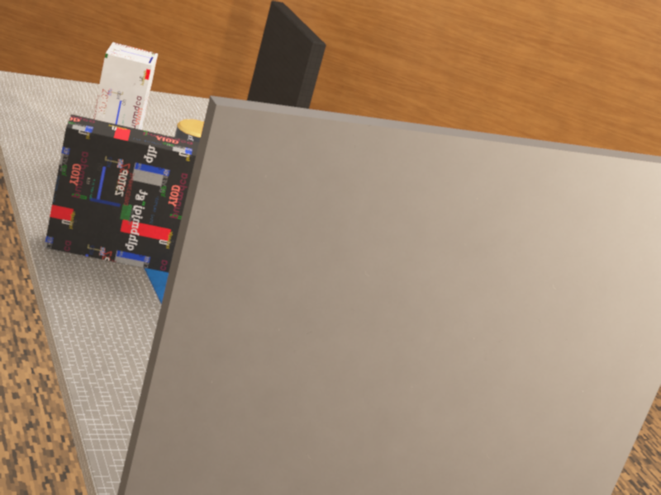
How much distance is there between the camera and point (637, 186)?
1115mm

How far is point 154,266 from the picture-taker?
1682mm

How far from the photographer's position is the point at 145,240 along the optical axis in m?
1.663

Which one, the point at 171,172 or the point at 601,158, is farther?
the point at 171,172

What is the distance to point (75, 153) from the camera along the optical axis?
159.8cm

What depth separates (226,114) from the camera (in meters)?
0.927

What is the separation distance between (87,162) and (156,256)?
17.2cm

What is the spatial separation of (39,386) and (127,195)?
4.875 ft

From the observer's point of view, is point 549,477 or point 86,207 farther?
point 86,207

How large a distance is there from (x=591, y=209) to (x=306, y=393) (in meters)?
0.324

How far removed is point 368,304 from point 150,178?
25.22 inches

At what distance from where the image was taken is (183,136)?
1926 millimetres

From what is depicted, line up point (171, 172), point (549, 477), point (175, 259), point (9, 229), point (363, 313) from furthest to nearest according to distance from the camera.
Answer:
point (9, 229)
point (171, 172)
point (549, 477)
point (363, 313)
point (175, 259)

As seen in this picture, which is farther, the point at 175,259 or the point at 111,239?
the point at 111,239

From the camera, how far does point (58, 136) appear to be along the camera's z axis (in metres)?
2.048

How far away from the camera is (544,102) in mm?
4097

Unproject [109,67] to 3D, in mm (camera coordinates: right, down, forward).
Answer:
(-349, -285, 1826)

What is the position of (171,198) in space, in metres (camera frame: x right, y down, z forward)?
(-0.225, -0.070, 1.638)

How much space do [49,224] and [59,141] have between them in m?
0.424

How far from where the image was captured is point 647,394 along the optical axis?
1.264 m

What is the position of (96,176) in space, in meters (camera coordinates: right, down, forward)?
(-0.327, -0.099, 1.616)

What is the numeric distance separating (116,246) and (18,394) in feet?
4.577

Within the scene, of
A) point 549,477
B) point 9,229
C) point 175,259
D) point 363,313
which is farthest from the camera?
point 9,229
